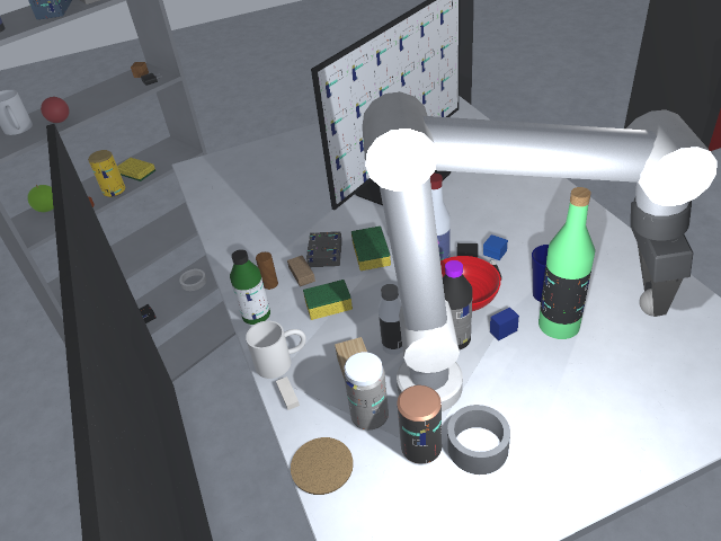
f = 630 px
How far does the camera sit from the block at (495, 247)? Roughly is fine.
Approximately 1.3 m

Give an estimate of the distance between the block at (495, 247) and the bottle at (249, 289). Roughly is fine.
Approximately 0.5 m

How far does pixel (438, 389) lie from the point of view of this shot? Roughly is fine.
Approximately 1.1 m

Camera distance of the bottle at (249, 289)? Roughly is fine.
Approximately 1.2 m

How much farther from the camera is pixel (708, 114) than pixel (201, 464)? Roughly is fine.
Approximately 0.5 m

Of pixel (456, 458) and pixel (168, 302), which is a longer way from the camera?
Pixel (168, 302)

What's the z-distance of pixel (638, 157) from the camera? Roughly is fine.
Approximately 0.8 m

